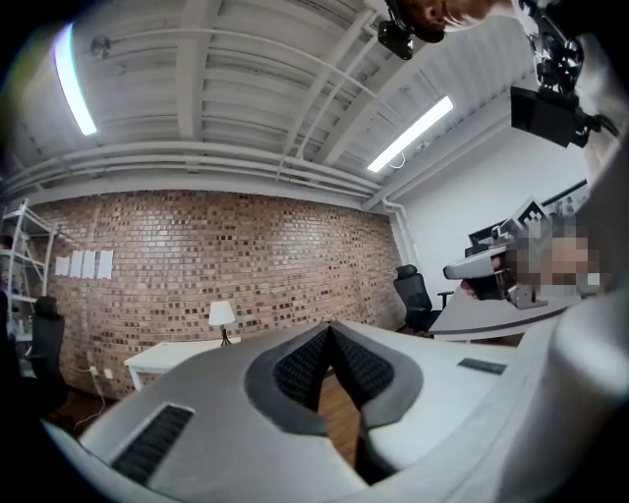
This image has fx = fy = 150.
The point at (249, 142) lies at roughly 1.5 m from the camera.
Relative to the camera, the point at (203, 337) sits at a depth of 1.0 m.
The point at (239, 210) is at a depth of 1.5 m.
